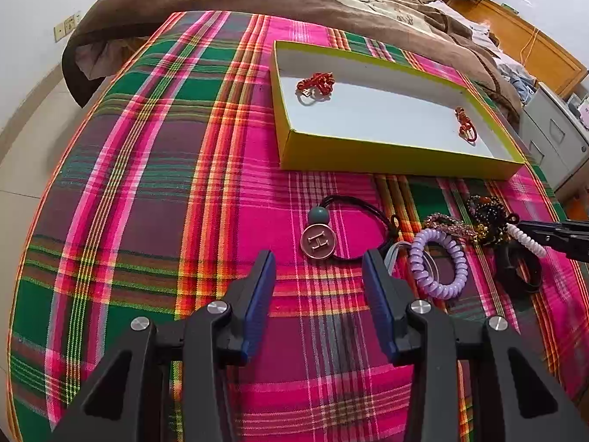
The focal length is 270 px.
Quick one: the yellow-walled shallow box near x=388, y=117 or the plaid cloth near x=166, y=194, which is farther out from the camera?
the yellow-walled shallow box
Am I right that the round copper-coloured disc near x=318, y=240 is wider than 0.9 centimetres? Yes or no?
yes
